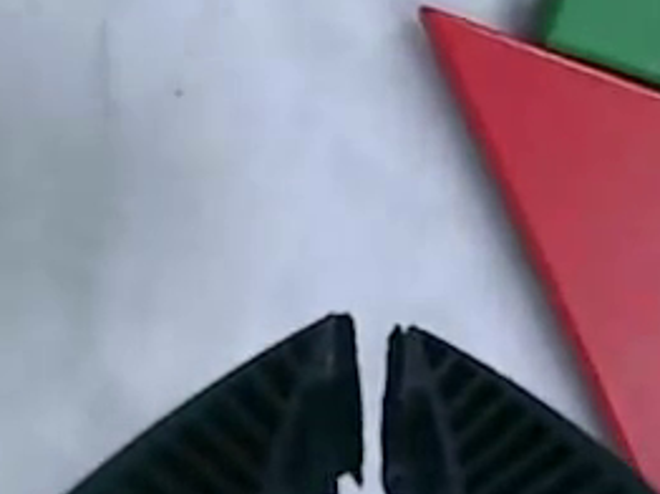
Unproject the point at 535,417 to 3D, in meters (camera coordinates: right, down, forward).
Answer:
(0.021, 0.017, 0.113)

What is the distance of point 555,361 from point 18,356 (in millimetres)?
80

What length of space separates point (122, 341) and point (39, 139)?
0.105 feet

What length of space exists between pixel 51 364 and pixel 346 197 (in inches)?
1.97

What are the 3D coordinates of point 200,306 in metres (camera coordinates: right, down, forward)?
(-0.019, 0.009, 0.173)

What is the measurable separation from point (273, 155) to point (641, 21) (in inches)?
2.24

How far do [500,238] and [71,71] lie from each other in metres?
0.068

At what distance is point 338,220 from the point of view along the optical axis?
17.1cm

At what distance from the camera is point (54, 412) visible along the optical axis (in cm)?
17.5

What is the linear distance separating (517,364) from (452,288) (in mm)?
16

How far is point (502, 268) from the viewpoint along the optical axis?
0.172m

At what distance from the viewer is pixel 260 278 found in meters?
0.173

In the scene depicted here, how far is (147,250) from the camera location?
172 millimetres

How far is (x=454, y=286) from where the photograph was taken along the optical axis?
17.2 centimetres

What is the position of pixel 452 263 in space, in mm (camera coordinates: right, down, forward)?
(19, 3, 172)

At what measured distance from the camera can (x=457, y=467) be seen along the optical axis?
0.351ft

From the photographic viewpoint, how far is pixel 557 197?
0.161 meters

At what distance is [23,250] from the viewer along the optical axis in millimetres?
172
